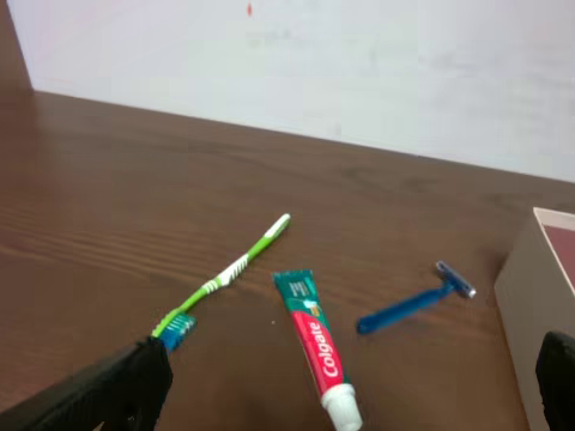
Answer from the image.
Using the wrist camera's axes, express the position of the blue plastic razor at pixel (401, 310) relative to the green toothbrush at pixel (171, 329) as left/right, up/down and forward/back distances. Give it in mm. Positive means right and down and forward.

169, -2, 51

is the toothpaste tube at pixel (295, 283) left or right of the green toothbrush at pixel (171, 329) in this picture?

right

